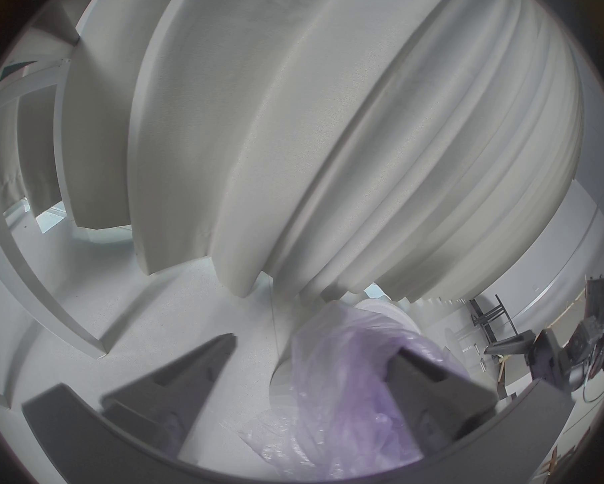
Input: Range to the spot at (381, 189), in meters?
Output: Somewhere near 0.24 meters.
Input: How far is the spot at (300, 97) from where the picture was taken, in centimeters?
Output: About 17 centimeters from the camera.
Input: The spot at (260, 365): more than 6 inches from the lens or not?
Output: yes
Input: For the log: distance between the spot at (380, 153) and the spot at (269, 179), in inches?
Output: 7 inches
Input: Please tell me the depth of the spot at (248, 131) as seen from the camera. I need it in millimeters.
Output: Roughly 224 millimeters from the viewpoint.
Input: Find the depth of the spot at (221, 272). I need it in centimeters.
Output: 35 centimeters or so.
